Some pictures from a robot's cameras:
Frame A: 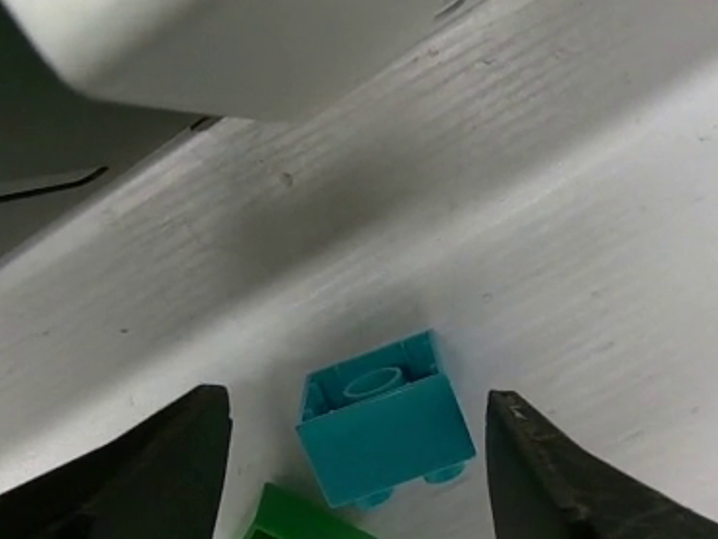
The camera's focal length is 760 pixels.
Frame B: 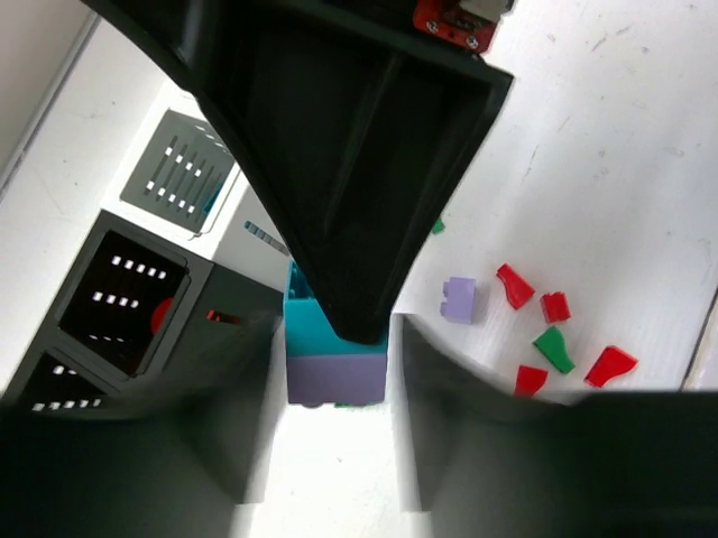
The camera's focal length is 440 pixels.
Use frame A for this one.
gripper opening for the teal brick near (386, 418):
0.031 m.
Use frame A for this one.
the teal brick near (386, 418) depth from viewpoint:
0.147 m.
